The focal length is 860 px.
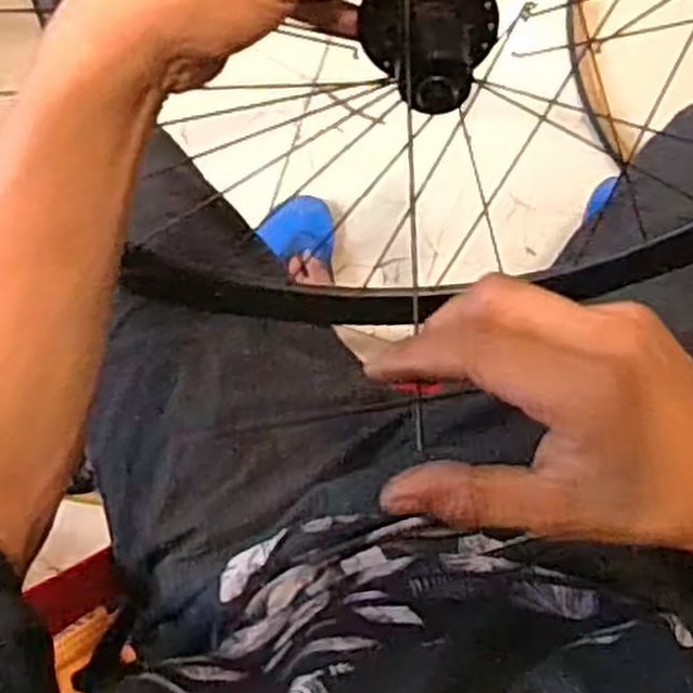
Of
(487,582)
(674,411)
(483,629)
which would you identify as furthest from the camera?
(487,582)

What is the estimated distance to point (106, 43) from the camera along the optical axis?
32.3 cm

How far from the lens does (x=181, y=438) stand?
599 millimetres

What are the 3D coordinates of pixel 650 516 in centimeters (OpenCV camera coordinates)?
(10.8, 6.1, 29.4)

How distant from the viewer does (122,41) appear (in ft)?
1.06

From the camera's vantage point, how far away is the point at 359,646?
1.251 feet

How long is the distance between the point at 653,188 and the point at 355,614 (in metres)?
0.41

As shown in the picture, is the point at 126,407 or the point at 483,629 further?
the point at 126,407

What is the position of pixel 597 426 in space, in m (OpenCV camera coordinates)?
(0.084, 0.027, 0.280)

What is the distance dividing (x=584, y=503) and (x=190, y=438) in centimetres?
35.7

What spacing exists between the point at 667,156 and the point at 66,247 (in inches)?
18.51

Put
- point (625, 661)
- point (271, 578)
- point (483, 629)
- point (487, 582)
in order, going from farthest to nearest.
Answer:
point (271, 578) → point (487, 582) → point (483, 629) → point (625, 661)

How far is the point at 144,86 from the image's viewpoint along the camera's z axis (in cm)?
33.8

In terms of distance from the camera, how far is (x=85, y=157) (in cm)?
34.2

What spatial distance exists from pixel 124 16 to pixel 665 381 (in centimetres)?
22.9

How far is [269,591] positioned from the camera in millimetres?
555

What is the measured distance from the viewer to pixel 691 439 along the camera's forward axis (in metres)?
0.29

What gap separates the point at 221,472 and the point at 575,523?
0.34 metres

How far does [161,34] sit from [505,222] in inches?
34.67

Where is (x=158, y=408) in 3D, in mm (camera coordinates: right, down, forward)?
(-123, 42, 603)

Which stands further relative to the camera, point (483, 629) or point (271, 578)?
point (271, 578)

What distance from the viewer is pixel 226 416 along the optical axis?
601 mm

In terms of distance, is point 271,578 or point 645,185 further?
point 645,185
